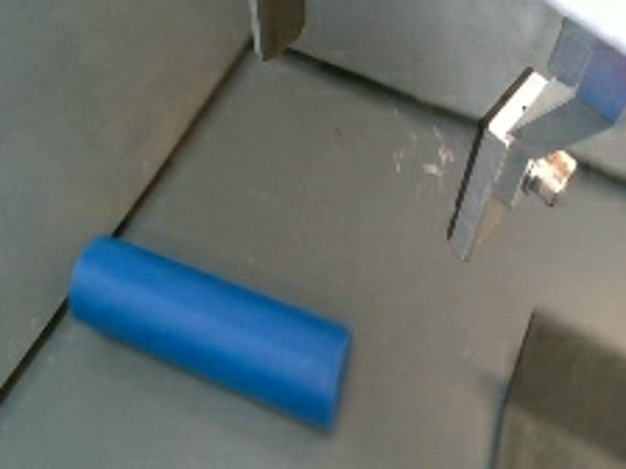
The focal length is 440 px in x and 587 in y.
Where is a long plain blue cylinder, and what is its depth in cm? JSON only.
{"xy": [289, 358], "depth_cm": 21.1}
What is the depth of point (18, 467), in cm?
22.5
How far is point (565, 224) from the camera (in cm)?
28.8
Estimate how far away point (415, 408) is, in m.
0.235
